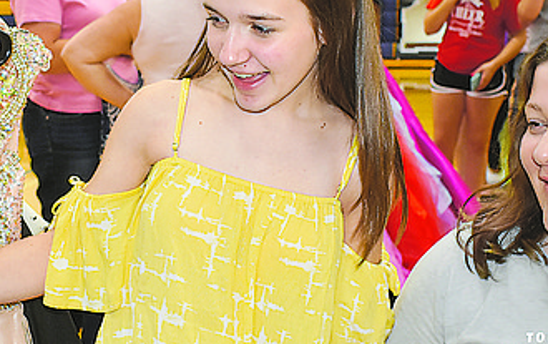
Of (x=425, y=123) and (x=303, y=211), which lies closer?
(x=303, y=211)

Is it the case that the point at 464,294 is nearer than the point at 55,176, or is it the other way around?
the point at 464,294

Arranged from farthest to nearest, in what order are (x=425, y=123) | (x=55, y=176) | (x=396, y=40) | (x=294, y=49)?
1. (x=396, y=40)
2. (x=425, y=123)
3. (x=55, y=176)
4. (x=294, y=49)

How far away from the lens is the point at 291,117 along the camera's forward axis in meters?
1.62

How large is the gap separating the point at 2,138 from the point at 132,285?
48cm

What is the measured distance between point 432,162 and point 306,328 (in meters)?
1.92

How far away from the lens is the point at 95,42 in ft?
10.9

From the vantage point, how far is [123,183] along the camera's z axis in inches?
63.8

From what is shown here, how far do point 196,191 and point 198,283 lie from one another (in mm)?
134

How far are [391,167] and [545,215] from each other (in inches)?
9.5

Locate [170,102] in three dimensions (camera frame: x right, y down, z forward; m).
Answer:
(-0.16, -0.11, 1.61)

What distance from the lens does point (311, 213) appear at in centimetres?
157

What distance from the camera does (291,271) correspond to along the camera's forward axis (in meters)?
1.54

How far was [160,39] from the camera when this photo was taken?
10.5 ft

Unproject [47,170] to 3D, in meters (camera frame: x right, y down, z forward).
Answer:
(-0.86, -0.01, 3.98)

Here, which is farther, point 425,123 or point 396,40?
point 396,40

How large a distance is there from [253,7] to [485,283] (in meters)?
0.56

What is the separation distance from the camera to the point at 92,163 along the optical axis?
157 inches

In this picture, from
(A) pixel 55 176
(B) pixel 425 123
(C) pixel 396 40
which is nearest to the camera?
(A) pixel 55 176

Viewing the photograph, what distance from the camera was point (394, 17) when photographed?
1380 cm

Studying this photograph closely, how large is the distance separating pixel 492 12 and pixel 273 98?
4824mm

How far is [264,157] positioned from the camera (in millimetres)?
1590

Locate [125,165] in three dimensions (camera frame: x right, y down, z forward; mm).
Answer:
(-228, -10, 1614)
